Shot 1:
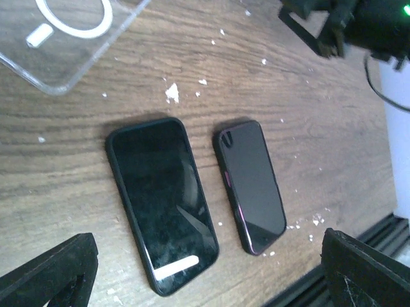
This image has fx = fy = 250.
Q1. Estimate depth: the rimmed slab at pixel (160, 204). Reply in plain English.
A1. The distance between the lens and the rimmed slab at pixel (160, 204) is 22.1 cm.

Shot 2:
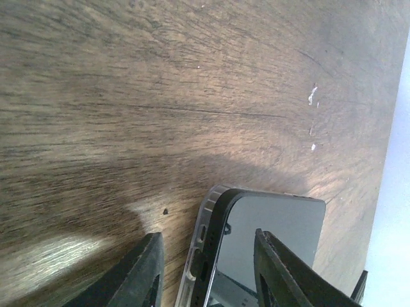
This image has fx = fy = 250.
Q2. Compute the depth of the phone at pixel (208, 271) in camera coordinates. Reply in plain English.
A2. The phone at pixel (208, 271) is at a depth of 10.5 cm.

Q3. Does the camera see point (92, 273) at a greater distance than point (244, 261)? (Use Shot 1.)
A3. no

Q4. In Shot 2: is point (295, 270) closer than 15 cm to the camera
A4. yes

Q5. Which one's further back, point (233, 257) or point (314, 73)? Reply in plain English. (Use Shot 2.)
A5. Of point (233, 257) and point (314, 73), the one sitting further away is point (314, 73).

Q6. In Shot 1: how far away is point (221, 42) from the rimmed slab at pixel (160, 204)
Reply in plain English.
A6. Going straight from the rimmed slab at pixel (160, 204) to point (221, 42) covers 20.3 cm.

